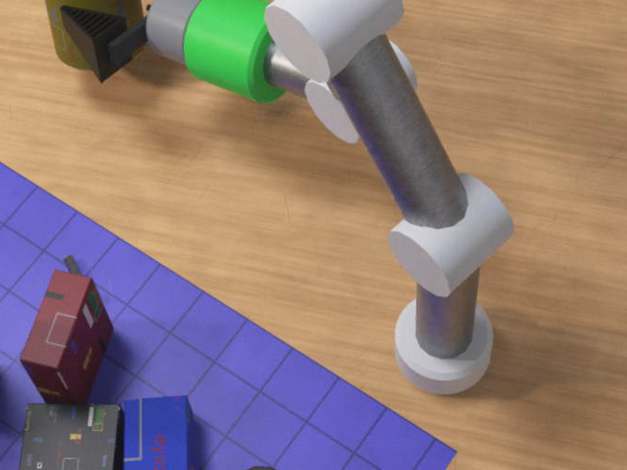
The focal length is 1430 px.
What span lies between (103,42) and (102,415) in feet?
0.881

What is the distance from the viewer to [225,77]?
101.6cm

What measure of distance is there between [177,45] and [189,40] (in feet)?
0.066

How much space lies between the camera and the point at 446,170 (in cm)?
85.0

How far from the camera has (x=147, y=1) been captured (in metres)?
1.217

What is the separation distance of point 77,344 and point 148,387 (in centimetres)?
7.8

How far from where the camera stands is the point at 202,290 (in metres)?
1.085

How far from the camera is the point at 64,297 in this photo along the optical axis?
0.990 metres

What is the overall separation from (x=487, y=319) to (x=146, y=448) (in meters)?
0.259

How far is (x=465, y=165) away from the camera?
44.29 inches

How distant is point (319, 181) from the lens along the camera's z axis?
1.125 metres

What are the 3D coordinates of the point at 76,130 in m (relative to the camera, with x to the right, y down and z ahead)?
(-0.194, -0.086, 1.160)

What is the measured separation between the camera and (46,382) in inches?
39.33

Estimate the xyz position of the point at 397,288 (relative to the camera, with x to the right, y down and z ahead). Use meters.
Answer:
(0.064, 0.041, 1.078)

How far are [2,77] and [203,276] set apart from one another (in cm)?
25.9

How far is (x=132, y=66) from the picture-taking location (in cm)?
118.6

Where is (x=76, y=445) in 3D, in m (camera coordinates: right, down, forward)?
(-0.167, 0.148, 1.001)
